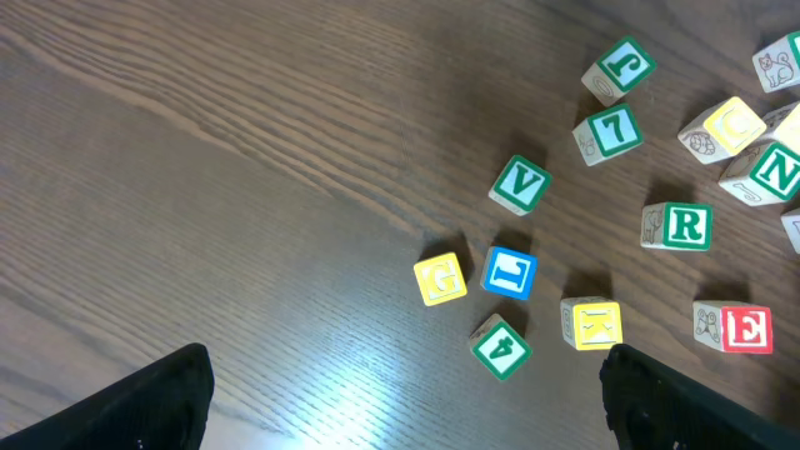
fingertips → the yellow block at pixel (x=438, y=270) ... 18.2 centimetres
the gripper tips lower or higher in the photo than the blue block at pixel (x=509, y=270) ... lower
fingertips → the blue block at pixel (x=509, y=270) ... 19.0 centimetres
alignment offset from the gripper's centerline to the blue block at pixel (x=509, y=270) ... 7.2 centimetres right / 7.4 centimetres down
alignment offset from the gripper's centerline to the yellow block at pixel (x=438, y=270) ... 2.4 centimetres right / 7.7 centimetres down
